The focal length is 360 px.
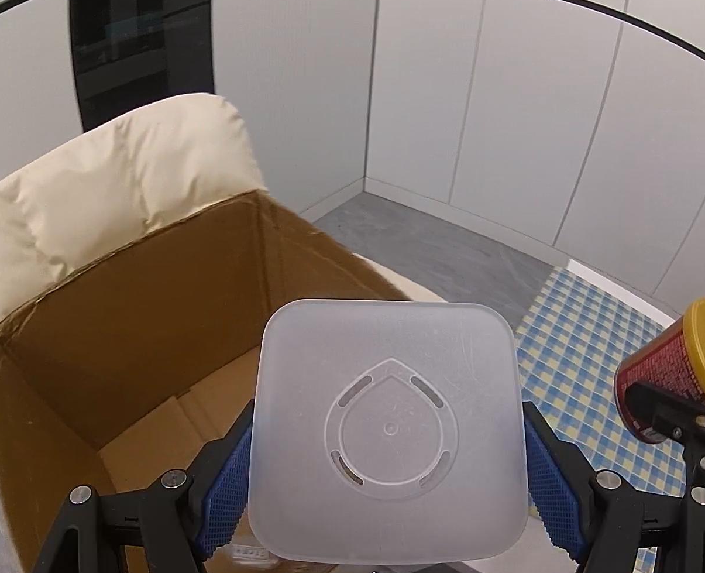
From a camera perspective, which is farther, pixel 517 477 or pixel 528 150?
pixel 528 150

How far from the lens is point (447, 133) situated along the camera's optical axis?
1282mm

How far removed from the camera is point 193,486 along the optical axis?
6.7 cm

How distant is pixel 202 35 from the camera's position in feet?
2.245

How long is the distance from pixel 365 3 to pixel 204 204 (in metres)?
1.156

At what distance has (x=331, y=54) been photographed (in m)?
1.085

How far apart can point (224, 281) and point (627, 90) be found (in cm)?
124.4

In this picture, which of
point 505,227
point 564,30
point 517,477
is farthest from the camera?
point 505,227

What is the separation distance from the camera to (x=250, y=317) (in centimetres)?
41.7

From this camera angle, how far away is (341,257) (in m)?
0.277

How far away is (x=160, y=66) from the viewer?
778mm

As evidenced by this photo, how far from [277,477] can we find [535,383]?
1.250ft

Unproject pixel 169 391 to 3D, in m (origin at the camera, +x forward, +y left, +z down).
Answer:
(0.377, 0.222, 0.120)

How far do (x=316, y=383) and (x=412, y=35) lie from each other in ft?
4.708

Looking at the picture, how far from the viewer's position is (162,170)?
41.8 cm

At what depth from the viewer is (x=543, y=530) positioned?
246 millimetres

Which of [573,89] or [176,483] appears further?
[573,89]

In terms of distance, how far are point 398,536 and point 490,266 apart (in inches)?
51.82

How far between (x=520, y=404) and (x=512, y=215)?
1375 mm

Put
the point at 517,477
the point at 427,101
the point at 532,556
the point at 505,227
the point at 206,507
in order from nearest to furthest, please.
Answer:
the point at 206,507, the point at 517,477, the point at 532,556, the point at 427,101, the point at 505,227

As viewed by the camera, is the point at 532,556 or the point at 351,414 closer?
the point at 351,414

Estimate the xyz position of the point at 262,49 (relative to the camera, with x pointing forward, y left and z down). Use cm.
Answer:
(85.7, 27.7, -68.9)

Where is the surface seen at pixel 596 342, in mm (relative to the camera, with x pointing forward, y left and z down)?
(423, -347, 76)
